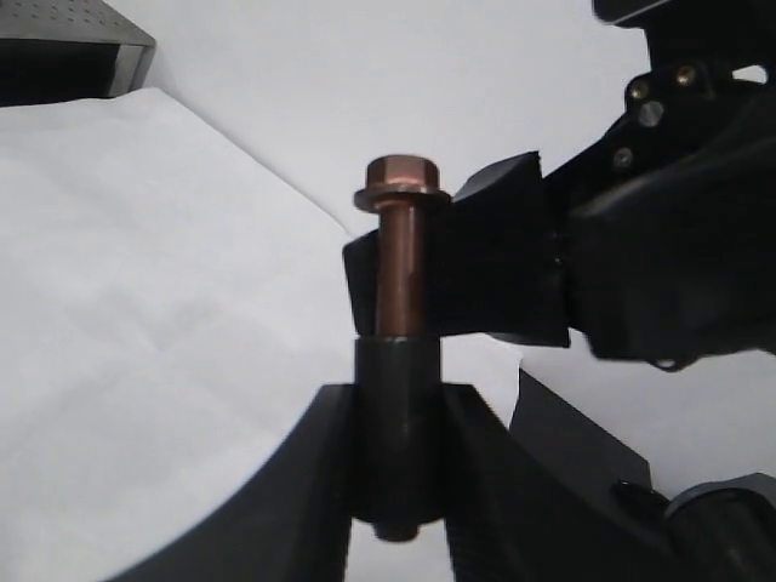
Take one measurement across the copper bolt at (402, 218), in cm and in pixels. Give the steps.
Physical size ≈ 3.5 cm
Edge pixels: (402, 155), (402, 336)
Size in pixels = 336 - 155 = 181 px
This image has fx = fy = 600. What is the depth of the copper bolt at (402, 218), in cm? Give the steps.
Depth = focal length * physical size / size in pixels = 600 * 3.5 / 181 = 11.6 cm
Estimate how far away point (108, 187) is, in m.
0.571
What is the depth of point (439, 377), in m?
0.113
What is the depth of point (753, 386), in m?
0.630
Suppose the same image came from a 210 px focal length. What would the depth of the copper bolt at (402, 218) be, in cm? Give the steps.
Depth = focal length * physical size / size in pixels = 210 * 3.5 / 181 = 4.1 cm
